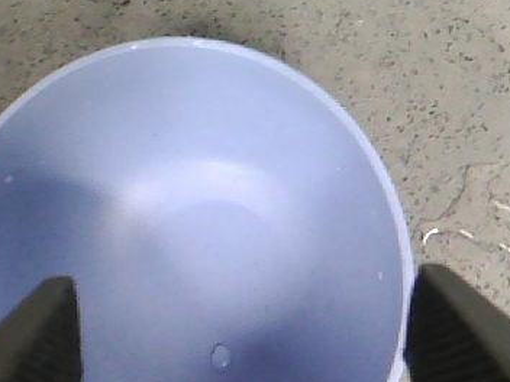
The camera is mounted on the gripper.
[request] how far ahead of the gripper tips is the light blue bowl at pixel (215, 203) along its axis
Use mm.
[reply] about 153 millimeters
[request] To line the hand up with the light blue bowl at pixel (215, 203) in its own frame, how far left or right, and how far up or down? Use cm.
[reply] 1.1 centimeters left, then 5.5 centimeters down
